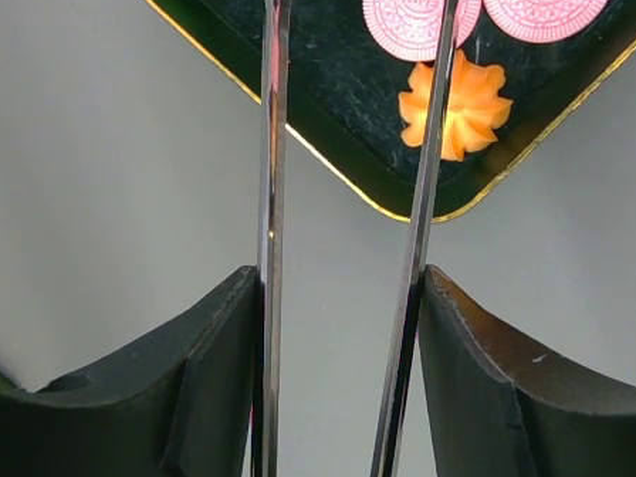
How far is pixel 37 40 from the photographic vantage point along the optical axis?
0.277 metres

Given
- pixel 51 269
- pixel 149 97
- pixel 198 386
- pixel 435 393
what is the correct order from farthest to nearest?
pixel 51 269 → pixel 149 97 → pixel 435 393 → pixel 198 386

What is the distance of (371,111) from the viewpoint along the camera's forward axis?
23.0 cm

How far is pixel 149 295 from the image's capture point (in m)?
0.306

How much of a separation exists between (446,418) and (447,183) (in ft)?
0.448

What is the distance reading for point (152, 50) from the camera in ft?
0.846

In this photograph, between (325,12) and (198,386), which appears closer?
(198,386)

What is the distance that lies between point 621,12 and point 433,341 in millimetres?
147

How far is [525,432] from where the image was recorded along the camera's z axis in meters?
0.062

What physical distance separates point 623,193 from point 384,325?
0.391 feet

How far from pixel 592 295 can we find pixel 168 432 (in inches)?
8.13

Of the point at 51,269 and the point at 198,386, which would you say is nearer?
the point at 198,386

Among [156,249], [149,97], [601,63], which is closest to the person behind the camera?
[601,63]

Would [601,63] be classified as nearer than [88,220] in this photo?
Yes

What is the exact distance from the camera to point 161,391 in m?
0.071

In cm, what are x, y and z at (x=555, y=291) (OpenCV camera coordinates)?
(10.2, 2.3, 23.4)

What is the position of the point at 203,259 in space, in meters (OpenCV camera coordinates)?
(-0.058, 0.010, 0.287)

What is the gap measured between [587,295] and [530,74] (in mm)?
96

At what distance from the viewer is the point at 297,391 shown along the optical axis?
11.63 inches

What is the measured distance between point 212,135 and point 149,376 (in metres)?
0.197

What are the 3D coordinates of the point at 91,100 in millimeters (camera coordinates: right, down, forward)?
(-114, -70, 278)

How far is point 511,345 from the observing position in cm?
9.2

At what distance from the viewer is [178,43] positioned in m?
0.252
